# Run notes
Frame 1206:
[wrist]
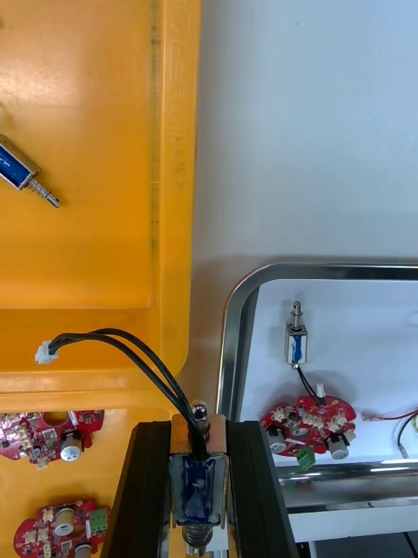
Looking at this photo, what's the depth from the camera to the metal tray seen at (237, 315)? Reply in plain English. About 23.9 cm.
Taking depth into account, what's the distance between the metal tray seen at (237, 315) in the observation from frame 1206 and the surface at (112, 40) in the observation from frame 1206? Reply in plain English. Estimated: 18.5 cm.
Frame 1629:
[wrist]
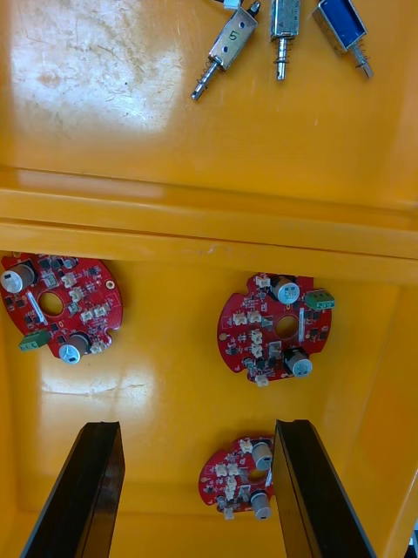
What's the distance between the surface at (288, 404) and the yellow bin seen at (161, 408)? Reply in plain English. That's roughly 10.8 cm.
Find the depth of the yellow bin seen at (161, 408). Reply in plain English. It's about 28.6 cm away.
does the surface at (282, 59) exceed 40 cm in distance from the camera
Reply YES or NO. NO
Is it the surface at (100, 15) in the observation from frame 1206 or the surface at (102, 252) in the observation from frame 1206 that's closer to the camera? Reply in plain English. I'd say the surface at (100, 15) in the observation from frame 1206.
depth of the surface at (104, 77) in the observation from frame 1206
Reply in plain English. The surface at (104, 77) in the observation from frame 1206 sits about 19.9 cm away.
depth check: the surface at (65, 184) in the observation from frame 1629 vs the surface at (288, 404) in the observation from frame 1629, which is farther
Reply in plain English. I think the surface at (288, 404) in the observation from frame 1629.
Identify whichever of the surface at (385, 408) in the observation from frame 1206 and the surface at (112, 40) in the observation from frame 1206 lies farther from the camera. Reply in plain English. the surface at (385, 408) in the observation from frame 1206
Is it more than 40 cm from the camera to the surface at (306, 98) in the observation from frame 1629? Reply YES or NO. NO
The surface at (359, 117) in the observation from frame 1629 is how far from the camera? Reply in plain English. 22.1 cm, roughly.
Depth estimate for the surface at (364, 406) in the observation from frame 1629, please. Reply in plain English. Maybe 29.4 cm.
